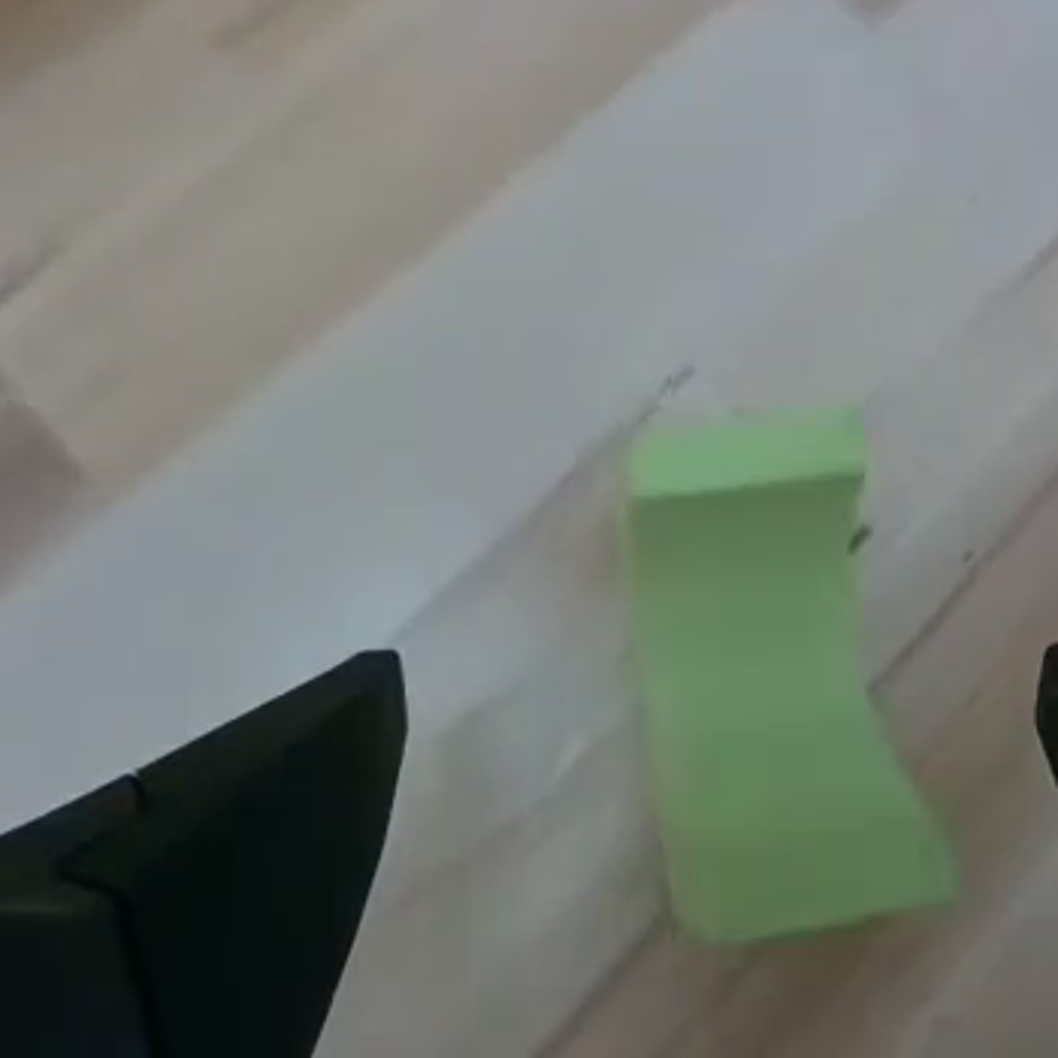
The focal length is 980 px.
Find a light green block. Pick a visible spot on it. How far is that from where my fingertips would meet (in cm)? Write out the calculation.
Where the fingertips would meet: pixel (723, 695), depth ≈ 11.0 cm
Light green block: pixel (772, 681), depth ≈ 12.8 cm
Ahead = object depth - fingertip depth = 12.8 - 11.0 = 1.8 cm
Right of the fingertips ≈ 0.8 cm
Down from the fingertips ≈ 0.2 cm
Total distance = √(ahead² + right² + down²) = √(1.8² + 0.8² + 0.2²) = 2.0 cm
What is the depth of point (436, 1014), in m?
0.129
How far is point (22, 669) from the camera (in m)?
0.137
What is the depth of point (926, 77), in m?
0.172
